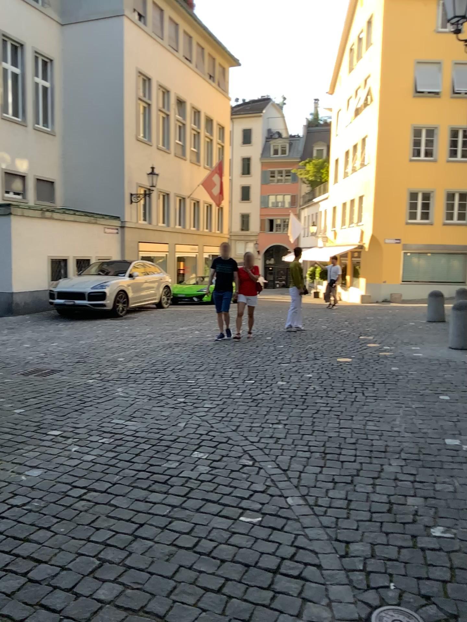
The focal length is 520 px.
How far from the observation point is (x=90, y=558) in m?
2.19

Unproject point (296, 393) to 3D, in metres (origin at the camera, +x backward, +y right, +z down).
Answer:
(-4.98, 0.62, 0.86)

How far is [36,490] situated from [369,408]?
9.13 feet

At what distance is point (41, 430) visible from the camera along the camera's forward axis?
388cm

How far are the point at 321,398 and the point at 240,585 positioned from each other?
9.38ft

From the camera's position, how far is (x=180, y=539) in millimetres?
2361

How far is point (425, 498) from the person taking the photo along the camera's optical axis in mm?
2789

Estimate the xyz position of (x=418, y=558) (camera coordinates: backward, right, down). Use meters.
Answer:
(-2.23, 0.80, 1.10)

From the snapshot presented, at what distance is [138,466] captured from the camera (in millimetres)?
3215

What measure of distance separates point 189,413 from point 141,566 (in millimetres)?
2275

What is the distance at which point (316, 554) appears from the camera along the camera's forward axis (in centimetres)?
229

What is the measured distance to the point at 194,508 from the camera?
268 centimetres

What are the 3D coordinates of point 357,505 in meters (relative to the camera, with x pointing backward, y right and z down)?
(-2.74, 0.66, 1.07)

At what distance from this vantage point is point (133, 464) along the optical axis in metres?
3.25

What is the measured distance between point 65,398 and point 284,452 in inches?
90.7

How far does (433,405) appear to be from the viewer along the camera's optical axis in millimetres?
4453
